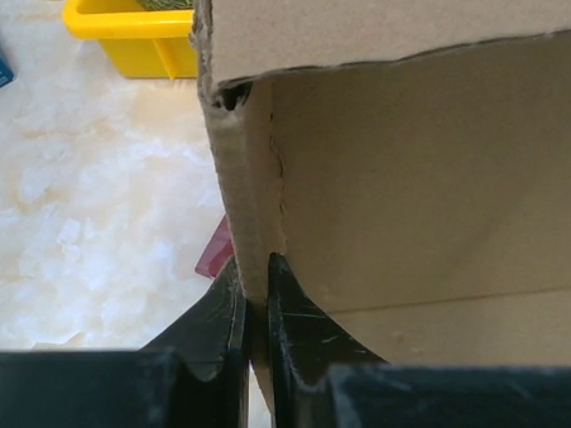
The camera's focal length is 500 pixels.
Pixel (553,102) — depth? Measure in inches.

5.9 in

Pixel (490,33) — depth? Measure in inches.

3.0 in

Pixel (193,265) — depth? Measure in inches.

10.8 in

